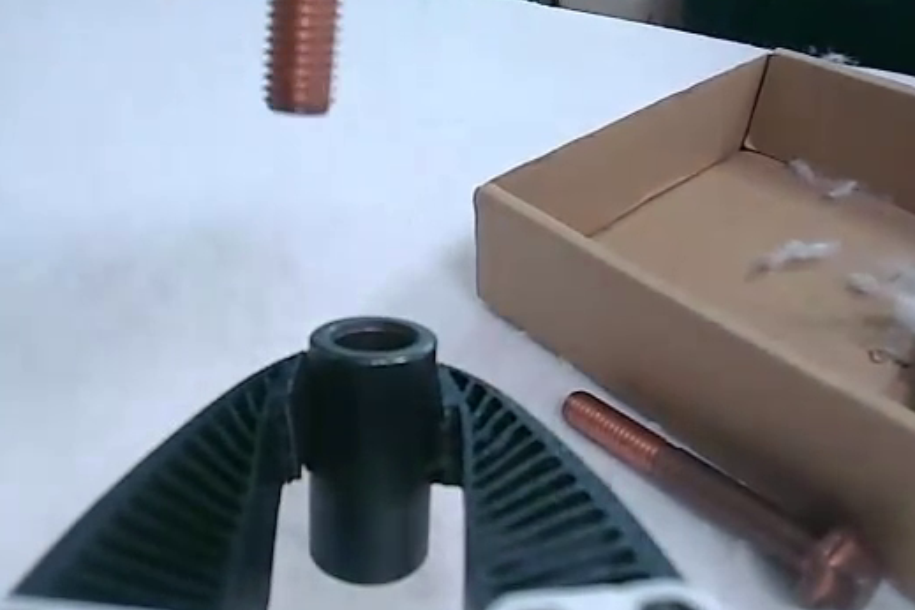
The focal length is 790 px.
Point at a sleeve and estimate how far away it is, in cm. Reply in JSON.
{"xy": [371, 453], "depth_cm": 12.3}
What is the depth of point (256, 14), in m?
0.557
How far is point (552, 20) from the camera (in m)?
0.522
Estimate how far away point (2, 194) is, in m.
0.358
